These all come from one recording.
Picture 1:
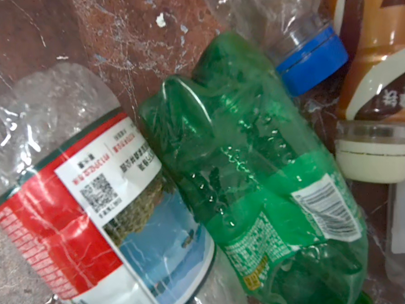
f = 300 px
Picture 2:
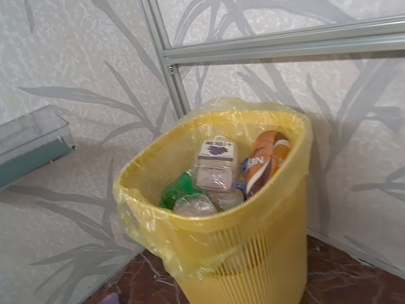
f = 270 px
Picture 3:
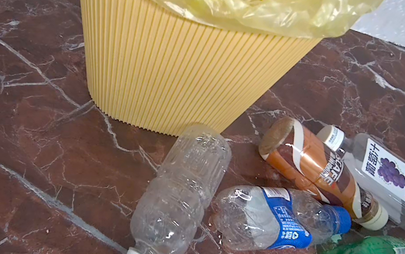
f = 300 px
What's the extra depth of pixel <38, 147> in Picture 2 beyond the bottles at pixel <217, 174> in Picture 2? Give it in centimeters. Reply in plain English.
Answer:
The camera's distance to pixel <38, 147> in Picture 2 is greater than its distance to the bottles at pixel <217, 174> in Picture 2 by 13.4 cm.
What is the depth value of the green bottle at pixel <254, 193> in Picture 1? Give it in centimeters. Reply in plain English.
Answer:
The green bottle at pixel <254, 193> in Picture 1 lies at roughly 13.4 cm from the camera.
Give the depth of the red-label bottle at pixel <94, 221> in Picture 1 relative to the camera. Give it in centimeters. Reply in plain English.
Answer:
The distance between the lens and the red-label bottle at pixel <94, 221> in Picture 1 is 9.2 cm.
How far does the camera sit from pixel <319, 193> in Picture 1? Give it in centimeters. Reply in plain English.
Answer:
In camera coordinates, pixel <319, 193> in Picture 1 has a depth of 13.0 cm.
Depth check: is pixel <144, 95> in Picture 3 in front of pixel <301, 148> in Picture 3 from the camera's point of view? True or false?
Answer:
True
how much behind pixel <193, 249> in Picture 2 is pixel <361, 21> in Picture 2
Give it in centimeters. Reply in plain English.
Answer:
Relative to pixel <193, 249> in Picture 2, pixel <361, 21> in Picture 2 is further back by 6.2 cm.
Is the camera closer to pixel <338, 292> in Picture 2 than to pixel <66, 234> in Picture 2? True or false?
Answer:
True
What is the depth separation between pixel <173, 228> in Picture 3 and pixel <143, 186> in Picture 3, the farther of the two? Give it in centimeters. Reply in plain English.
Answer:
The front-to-back separation from pixel <173, 228> in Picture 3 back to pixel <143, 186> in Picture 3 is 6.2 cm.
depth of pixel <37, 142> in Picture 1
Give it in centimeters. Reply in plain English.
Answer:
Seen from the camera, pixel <37, 142> in Picture 1 lies at a depth of 8.8 cm.
